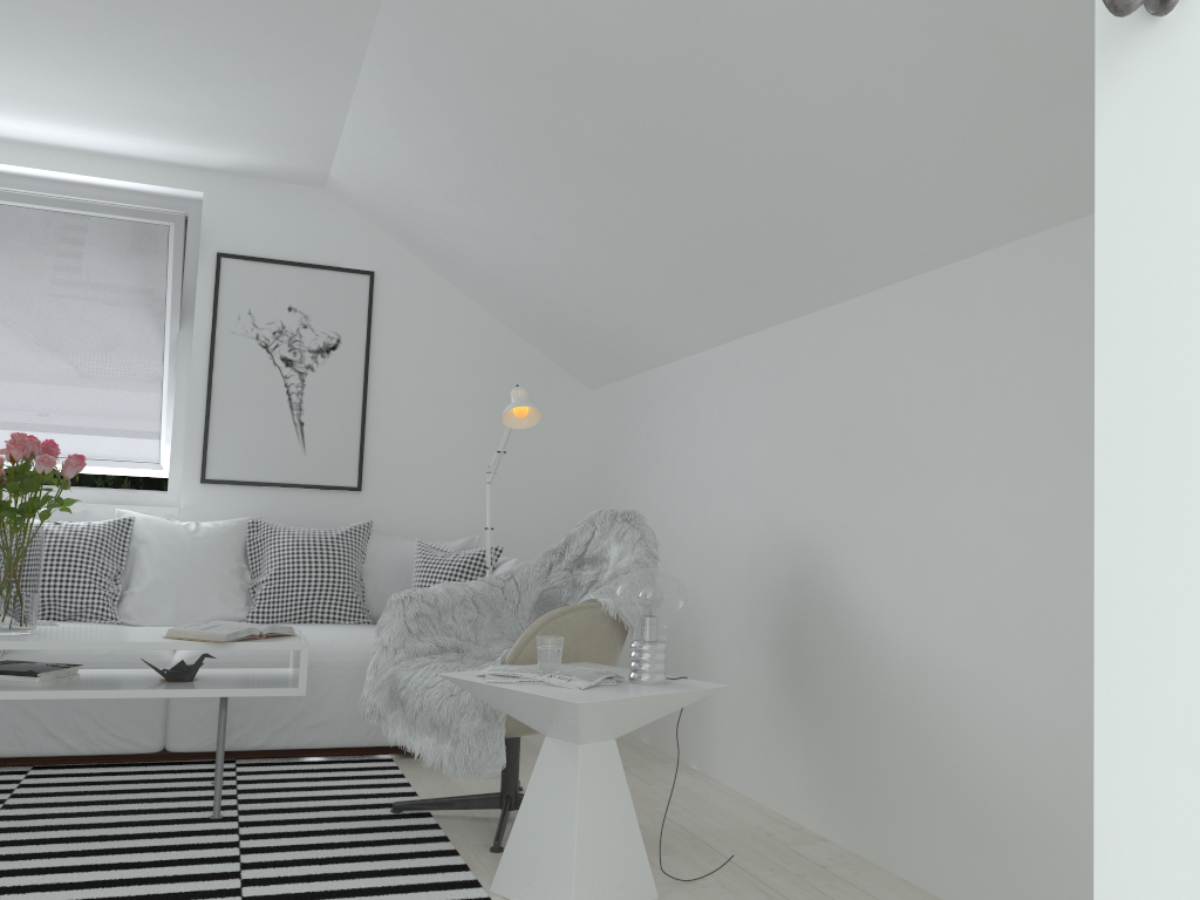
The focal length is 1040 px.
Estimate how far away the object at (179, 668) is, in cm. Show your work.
Opposite edges: (146, 664), (213, 655)
Physical span ≈ 20.8 cm
Apparent span = √((213 − 146)² + (664 − 655)²) = 68 px
Distance = focal length × physical span ÷ apparent span = 1040 × 20.8 ÷ 68 = 318.1 cm
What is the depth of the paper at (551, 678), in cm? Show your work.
Opposite edges: (485, 678), (619, 679)
Physical span ≈ 33.1 cm
Apparent span = √((619 − 485)² + (679 − 678)²) = 134 px
Distance = focal length × physical span ÷ apparent span = 1040 × 33.1 ÷ 134 = 256.9 cm
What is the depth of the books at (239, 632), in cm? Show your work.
Opposite edges: (166, 632), (294, 631)
Physical span ≈ 39.9 cm
Apparent span = √((294 − 166)² + (632 − 631)²) = 128 px
Distance = focal length × physical span ÷ apparent span = 1040 × 39.9 ÷ 128 = 324.2 cm
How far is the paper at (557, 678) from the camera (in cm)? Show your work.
Opposite edges: (479, 676), (626, 676)
Physical span ≈ 36.0 cm
Apparent span = 626 − 479 = 147 px
Distance = focal length × physical span ÷ apparent span = 1040 × 36.0 ÷ 147 = 254.7 cm
